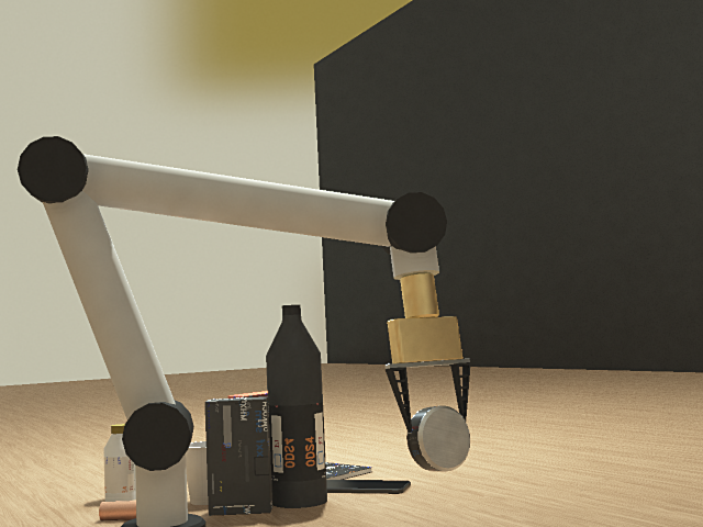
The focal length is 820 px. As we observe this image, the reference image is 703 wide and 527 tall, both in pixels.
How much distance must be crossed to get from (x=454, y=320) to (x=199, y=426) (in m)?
1.48

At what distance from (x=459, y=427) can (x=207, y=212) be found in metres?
0.44

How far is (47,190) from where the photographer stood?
3.289 feet

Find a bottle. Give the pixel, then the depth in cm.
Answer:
(118, 469), 134.7 cm

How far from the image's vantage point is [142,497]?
1008mm

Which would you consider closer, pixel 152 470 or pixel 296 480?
pixel 152 470

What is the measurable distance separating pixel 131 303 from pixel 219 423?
0.28 metres

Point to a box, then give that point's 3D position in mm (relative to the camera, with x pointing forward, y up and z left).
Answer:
(238, 456), at (1221, -290, 169)

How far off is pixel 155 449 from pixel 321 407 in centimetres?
34.7

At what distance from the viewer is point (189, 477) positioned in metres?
1.30

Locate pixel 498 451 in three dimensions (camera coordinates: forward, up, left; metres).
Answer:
(1.704, -0.392, -0.304)

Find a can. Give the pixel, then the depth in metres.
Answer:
[438, 438], 1.069 metres

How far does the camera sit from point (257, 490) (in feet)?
3.99

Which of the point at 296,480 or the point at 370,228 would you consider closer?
the point at 370,228

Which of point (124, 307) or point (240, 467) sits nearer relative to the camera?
point (124, 307)

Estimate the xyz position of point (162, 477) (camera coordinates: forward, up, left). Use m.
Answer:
(1.006, -0.265, 0.235)

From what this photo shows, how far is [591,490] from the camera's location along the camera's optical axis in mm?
1285

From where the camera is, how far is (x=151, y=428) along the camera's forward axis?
99.6cm

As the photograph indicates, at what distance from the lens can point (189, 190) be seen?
41.47 inches

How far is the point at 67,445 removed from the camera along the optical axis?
211.7cm
